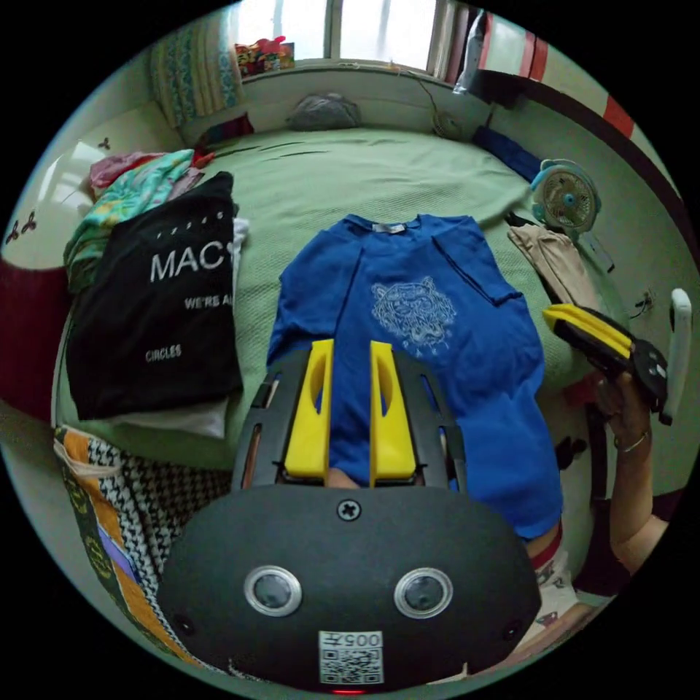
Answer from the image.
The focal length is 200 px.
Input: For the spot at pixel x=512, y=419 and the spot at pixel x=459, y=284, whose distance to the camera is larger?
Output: The spot at pixel x=459, y=284.
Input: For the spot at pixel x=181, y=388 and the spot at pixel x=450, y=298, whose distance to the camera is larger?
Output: The spot at pixel x=450, y=298.
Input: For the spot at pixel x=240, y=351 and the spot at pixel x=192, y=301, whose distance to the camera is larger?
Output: The spot at pixel x=240, y=351.
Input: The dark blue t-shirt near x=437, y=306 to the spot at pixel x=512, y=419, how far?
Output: 24.0cm.
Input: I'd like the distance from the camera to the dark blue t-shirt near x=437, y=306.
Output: 33.5cm.
